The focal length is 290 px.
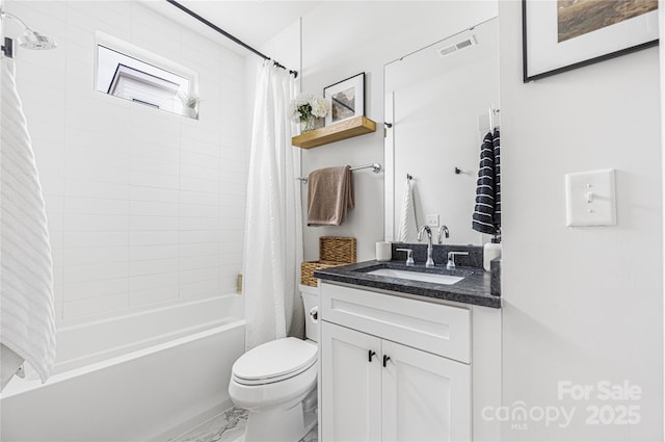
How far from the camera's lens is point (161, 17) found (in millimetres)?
2152

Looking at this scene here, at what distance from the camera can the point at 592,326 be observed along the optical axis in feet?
2.11

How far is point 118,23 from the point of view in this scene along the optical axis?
1.96 m

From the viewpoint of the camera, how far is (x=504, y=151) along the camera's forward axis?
0.76 m

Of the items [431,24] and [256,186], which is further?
[256,186]

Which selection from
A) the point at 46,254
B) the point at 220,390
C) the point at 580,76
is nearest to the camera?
the point at 580,76

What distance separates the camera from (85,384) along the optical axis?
4.08 ft

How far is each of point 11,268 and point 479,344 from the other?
1.27 metres

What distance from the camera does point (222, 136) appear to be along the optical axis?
2525mm

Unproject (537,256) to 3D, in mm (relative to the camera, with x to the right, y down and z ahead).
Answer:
(506, 87, 710)

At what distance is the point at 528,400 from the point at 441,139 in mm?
1128

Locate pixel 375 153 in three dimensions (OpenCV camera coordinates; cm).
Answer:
(26, -40, 173)

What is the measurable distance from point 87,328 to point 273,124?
1.75m

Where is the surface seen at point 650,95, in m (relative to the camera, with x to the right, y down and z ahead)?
(0.65, -0.26, 0.59)

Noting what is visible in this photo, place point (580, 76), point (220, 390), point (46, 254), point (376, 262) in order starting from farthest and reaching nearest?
point (220, 390) > point (376, 262) > point (46, 254) > point (580, 76)

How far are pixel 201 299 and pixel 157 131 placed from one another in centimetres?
133

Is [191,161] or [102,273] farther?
[191,161]

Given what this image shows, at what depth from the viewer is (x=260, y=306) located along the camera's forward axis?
1.91m

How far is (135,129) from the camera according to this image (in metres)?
2.03

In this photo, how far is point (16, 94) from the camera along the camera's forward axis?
2.63 ft

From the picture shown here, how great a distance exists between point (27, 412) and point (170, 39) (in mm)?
2395

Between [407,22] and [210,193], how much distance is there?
189 centimetres

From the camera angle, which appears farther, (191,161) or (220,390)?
(191,161)
